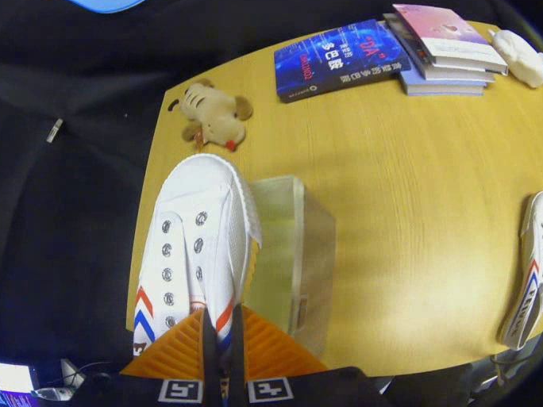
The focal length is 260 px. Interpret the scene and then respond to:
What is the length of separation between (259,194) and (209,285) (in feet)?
0.485

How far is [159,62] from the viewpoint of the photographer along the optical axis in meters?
0.656

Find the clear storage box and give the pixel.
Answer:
(294, 253)

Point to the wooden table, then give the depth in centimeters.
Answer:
(425, 174), 34.0 centimeters

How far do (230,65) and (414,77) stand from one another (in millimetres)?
497

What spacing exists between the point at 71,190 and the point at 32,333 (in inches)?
24.95

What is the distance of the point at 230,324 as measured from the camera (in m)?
0.119

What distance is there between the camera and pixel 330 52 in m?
0.421

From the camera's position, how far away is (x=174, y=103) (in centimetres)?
68.9

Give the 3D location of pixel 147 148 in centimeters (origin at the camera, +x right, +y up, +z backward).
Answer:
(-50.5, 26.6, -96.7)

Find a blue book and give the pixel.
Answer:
(337, 59)

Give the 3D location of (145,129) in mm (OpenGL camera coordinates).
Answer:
(-498, 351, -929)

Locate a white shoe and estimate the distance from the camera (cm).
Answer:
(195,245), 14.5 cm

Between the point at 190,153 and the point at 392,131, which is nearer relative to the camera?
the point at 392,131

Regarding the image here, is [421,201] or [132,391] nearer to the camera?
[132,391]

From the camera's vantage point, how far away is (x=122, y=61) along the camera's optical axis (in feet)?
2.008

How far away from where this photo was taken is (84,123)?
2.510 feet

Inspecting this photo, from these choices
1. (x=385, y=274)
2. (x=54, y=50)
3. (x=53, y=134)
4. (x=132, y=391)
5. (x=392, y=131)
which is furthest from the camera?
(x=53, y=134)

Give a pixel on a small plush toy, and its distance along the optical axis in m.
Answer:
(215, 113), 0.482 m

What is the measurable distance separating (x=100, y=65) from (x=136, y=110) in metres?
0.275

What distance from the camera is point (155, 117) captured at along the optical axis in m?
0.920

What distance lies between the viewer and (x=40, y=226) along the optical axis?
0.613 m
